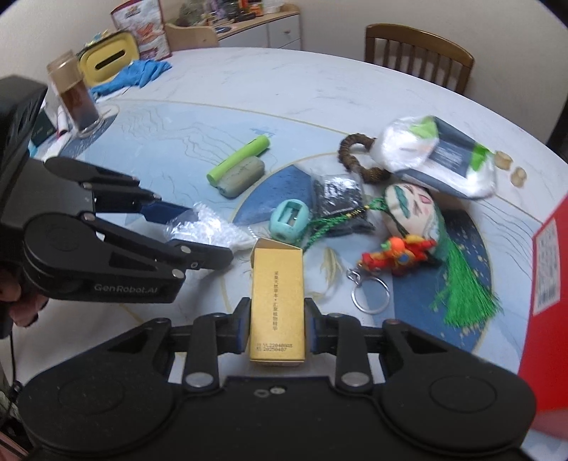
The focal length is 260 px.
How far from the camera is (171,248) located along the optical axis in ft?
0.477

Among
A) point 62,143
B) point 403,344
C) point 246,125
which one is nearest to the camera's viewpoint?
point 403,344

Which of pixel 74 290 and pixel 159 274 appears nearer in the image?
pixel 74 290

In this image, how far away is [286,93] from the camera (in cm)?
37.3

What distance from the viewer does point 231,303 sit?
7.70 inches

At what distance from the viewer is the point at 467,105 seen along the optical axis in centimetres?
36.0

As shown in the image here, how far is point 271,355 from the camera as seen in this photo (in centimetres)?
11.9

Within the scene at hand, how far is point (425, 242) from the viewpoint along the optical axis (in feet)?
0.562

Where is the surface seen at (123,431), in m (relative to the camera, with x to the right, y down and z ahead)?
(-0.030, 0.036, 0.035)

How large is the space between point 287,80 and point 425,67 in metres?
0.846

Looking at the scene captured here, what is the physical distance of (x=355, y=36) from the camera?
87.6 cm

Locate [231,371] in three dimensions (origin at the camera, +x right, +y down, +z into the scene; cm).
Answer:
(-3.2, 8.8, 16.5)

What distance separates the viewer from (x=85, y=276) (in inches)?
3.51

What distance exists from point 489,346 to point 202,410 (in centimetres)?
22.4

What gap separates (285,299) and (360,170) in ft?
0.568

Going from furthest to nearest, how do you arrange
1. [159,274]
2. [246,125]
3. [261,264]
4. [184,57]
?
[184,57] > [246,125] > [261,264] > [159,274]

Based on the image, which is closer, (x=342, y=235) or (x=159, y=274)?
(x=159, y=274)

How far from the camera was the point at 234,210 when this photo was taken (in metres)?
0.246

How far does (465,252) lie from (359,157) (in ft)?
0.501

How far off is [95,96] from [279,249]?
0.696 meters

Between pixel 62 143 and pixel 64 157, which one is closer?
pixel 64 157

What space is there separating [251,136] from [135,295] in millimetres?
255

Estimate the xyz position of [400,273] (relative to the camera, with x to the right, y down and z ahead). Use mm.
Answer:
(96, 24, 193)
